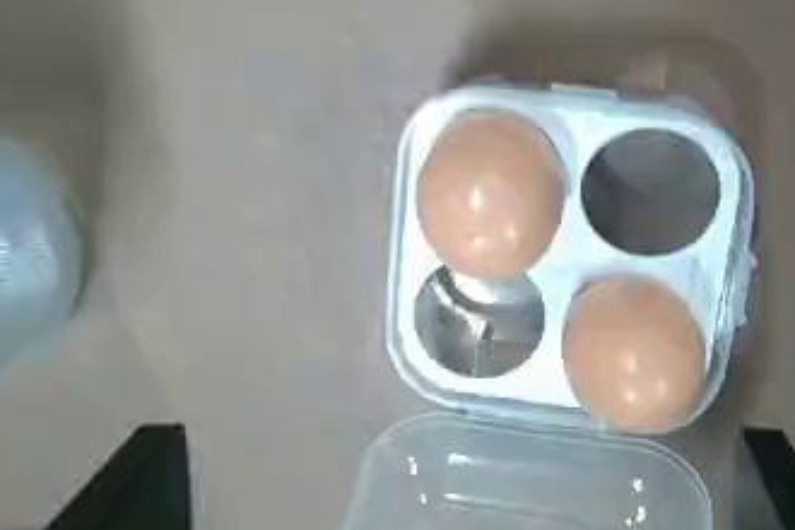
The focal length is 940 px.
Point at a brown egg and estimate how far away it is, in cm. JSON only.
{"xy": [490, 181], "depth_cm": 24.8}
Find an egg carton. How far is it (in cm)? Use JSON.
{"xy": [473, 374], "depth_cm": 28.8}
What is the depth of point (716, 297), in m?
0.27
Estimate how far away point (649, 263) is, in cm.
27.7
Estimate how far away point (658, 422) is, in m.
0.26
